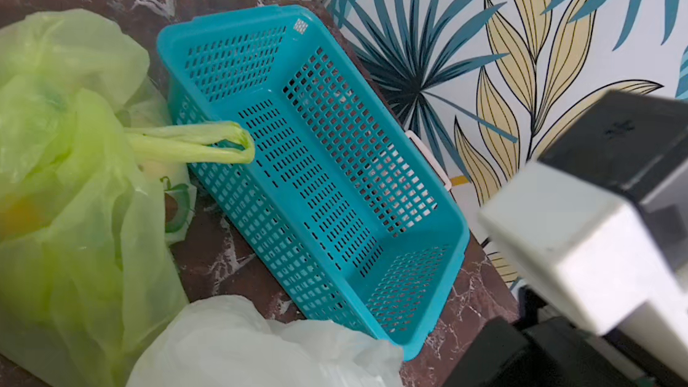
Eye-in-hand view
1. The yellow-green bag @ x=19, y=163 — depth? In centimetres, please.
22.4 cm
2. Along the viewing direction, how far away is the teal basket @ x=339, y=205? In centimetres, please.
56.3 cm
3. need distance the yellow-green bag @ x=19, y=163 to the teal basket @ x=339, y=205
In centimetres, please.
38.9 cm
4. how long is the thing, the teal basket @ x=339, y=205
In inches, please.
14.0 in
